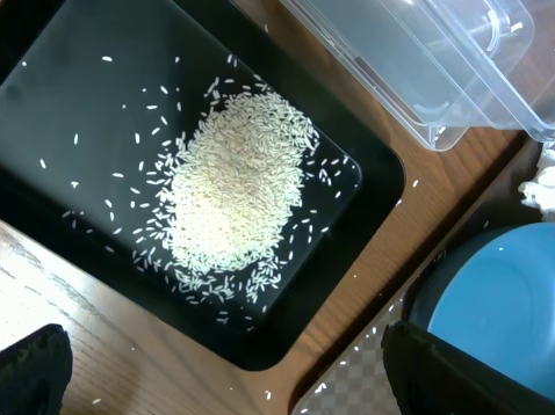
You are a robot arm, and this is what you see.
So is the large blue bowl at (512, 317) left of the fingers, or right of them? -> right
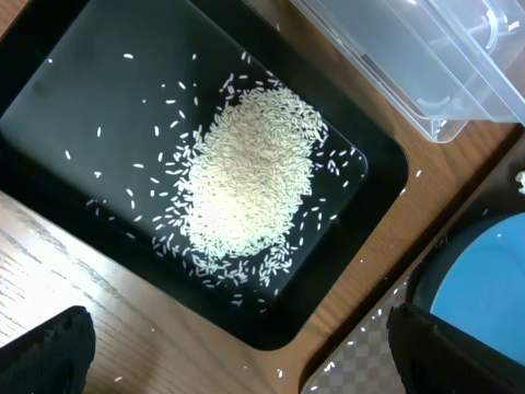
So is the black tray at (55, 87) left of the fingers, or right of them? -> left
